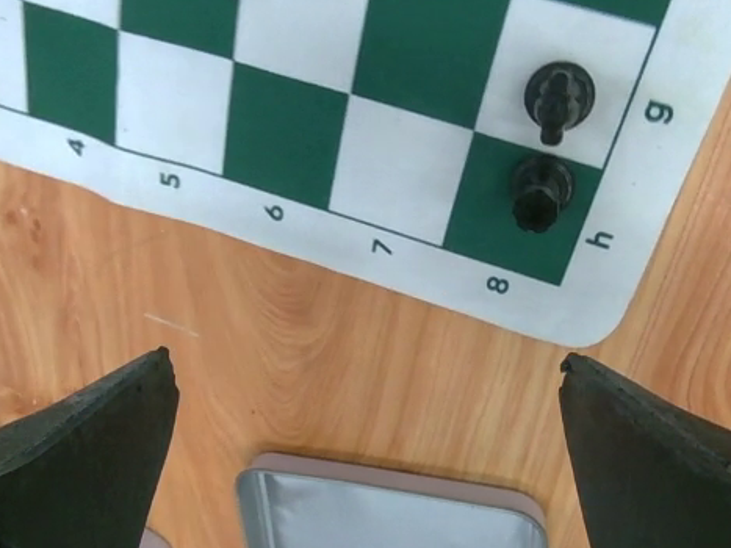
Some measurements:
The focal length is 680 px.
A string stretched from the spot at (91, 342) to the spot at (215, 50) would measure 0.13 meters.
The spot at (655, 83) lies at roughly 0.17 meters from the camera.
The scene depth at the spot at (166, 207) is 0.23 meters.
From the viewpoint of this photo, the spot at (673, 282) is 0.19 meters away.
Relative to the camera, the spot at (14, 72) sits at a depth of 0.23 meters.
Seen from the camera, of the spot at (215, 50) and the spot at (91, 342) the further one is the spot at (91, 342).
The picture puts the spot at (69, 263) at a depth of 0.26 meters.
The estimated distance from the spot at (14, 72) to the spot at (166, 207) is 0.07 meters.
